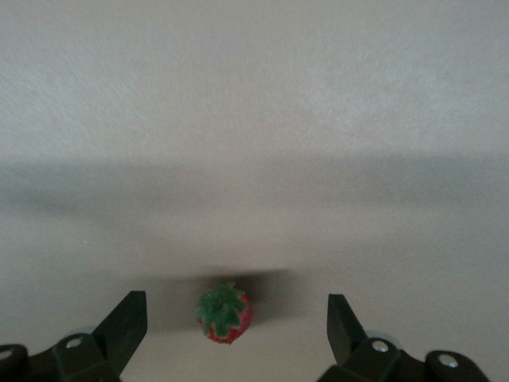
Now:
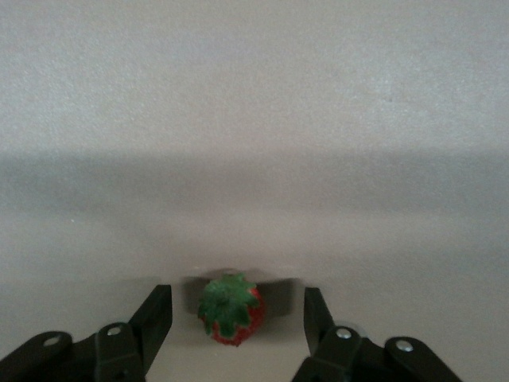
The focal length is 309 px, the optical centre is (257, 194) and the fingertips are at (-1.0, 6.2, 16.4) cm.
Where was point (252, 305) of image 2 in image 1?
[242, 309]
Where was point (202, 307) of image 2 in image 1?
[200, 312]
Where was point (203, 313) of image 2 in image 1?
[200, 316]
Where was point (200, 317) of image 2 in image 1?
[198, 321]
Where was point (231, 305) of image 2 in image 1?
[224, 310]
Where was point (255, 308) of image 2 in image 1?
[245, 311]
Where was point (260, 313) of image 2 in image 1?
[249, 314]
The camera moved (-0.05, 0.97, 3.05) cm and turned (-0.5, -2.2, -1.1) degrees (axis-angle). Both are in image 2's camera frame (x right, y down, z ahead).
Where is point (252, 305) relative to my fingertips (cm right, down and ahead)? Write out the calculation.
Same point in image 1: (242, 309)
Lens distortion: small
With the camera's turn undone = (242, 309) rotated by (0.5, 2.2, 1.1) degrees = (252, 306)
Disparity in y = 306 - 305 = 1 px, too small to triangulate
Depth ≈ 14.4 cm
Right of the camera = (x - centre x) * depth / focal length = (252 - 257) * 14.4 / 309 = -0.2 cm
Down from the camera = (y - centre y) * depth / focal length = (305 - 194) * 14.4 / 309 = 5.2 cm
Offset = (right, down, depth) - fingertips = (-0.2, 5.2, 14.4) - (-1.0, 6.2, 16.4) = (0.8, -1.0, -2.0) cm
Between the fingers? maybe
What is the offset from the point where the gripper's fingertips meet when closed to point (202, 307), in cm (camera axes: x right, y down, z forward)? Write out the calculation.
Same point in image 1: (200, 312)
Lens distortion: small
With the camera's turn undone = (200, 312) rotated by (0.5, 2.2, 1.1) degrees = (210, 307)
Disparity in x = 210 - 202 = 8 px, too small to triangulate
Depth ≈ 14.6 cm
Right of the camera = (x - centre x) * depth / focal length = (202 - 257) * 14.6 / 309 = -2.6 cm
Down from the camera = (y - centre y) * depth / focal length = (307 - 194) * 14.6 / 309 = 5.3 cm
Offset = (right, down, depth) - fingertips = (-2.6, 5.3, 14.6) - (-1.0, 6.2, 16.4) = (-1.6, -0.9, -1.8) cm
Between the fingers? maybe
